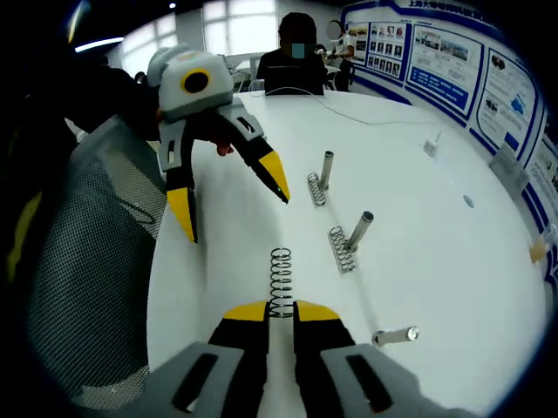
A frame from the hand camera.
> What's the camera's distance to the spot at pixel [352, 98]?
About 595 millimetres
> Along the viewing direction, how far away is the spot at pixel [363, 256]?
About 191 millimetres
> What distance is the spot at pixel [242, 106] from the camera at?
About 172 millimetres
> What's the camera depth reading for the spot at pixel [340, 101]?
About 549 millimetres
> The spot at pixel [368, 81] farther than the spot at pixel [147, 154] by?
About 2253 millimetres
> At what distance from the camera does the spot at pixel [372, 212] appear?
About 231 millimetres
